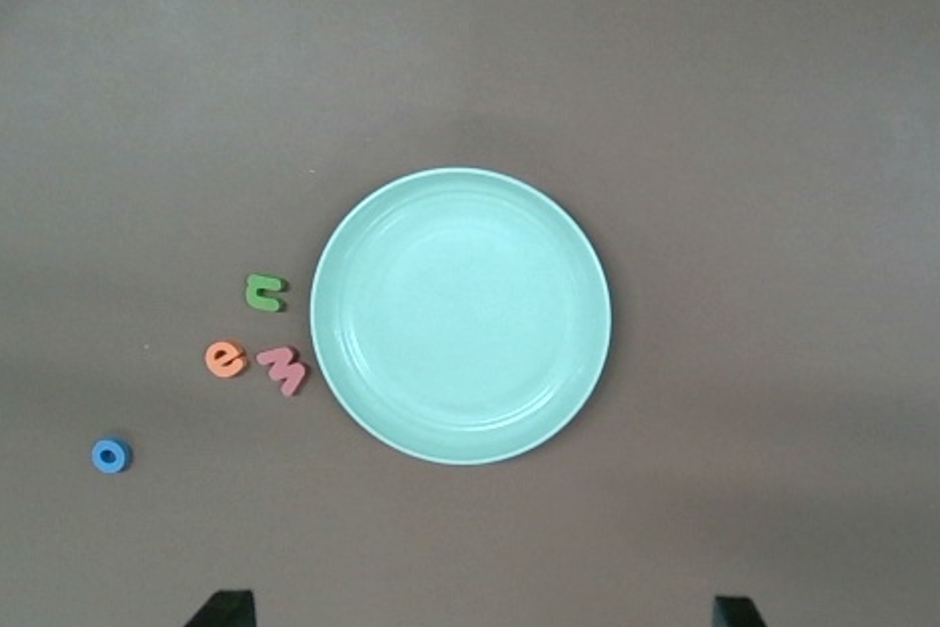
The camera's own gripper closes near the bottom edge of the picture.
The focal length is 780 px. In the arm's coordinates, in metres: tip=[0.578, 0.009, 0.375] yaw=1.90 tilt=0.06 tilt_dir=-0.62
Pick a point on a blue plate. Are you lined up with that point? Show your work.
Blue plate: at (459, 299)
Where the gripper would land: (545, 337)
Gap right in the picture ≈ -0.058 m
Gap up in the picture ≈ 0.027 m
Picture right, in the arm's axes = (cos(yaw), sin(yaw)) = (cos(1.90), sin(1.90)) = (-0.323, 0.946)
Picture up, in the arm's axes = (-sin(yaw), cos(yaw)) = (-0.946, -0.323)
Move = gap right · picture right + gap up · picture up = -0.058 · (-0.323, 0.946) + 0.027 · (-0.946, -0.323) = (-0.007, -0.064) m
Goal = tip + move = (0.578, 0.009) + (-0.007, -0.064) = (0.571, -0.055) m
Length of the move = √((-0.007)² + (-0.064)²) = 0.064 m
Lined up (within 0.02 m)? 0.064 ≥ 0.02, so no
